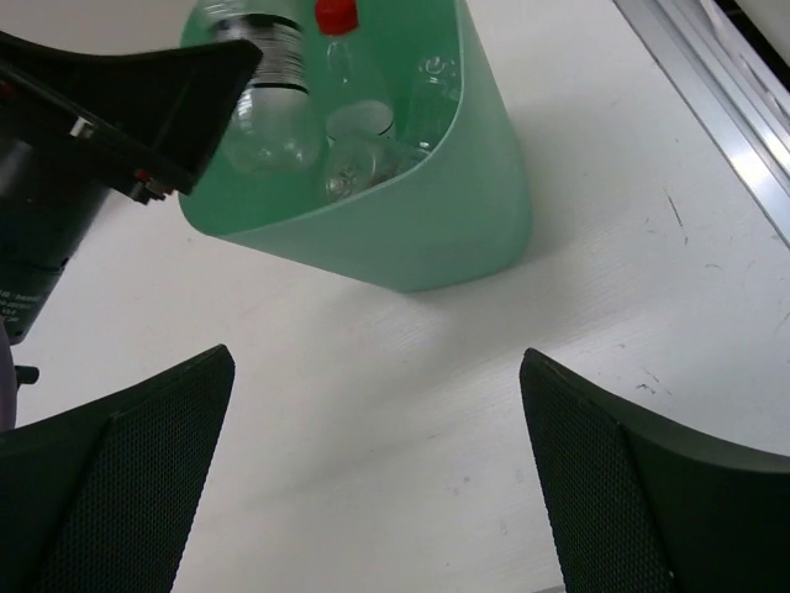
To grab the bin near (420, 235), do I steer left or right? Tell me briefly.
right
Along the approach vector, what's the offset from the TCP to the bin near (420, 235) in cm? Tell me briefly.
Something like 16.7 centimeters.
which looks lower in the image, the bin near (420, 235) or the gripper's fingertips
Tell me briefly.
The gripper's fingertips are lower in the image.
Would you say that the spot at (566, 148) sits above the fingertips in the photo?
Yes.
